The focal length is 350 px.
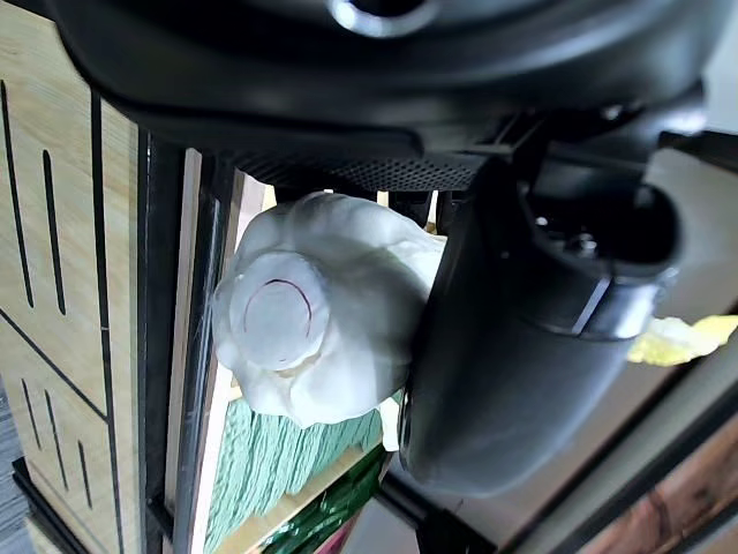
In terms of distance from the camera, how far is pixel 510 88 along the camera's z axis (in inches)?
1.70

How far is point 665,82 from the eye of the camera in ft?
0.140

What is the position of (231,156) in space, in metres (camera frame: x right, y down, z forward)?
(-0.030, -0.026, 0.068)

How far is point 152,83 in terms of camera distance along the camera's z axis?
1.92 inches

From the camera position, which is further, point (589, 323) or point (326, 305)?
point (326, 305)

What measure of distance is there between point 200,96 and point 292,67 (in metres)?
0.016

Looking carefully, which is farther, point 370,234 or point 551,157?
point 370,234

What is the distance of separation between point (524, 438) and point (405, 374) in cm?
2.6

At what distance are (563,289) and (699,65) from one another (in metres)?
0.031

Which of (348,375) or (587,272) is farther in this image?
(348,375)

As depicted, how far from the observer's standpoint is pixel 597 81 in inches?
1.67

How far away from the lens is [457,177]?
7.2 cm

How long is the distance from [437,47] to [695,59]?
0.031 metres

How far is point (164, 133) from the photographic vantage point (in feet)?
0.194

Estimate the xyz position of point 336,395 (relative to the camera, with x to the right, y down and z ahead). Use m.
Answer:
(-0.011, 0.023, 0.076)

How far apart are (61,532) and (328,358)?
50.96 inches

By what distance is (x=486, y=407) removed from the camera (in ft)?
0.209

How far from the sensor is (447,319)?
0.064 meters

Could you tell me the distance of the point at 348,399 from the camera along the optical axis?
77mm

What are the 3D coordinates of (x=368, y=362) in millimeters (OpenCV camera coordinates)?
(-4, 15, 74)
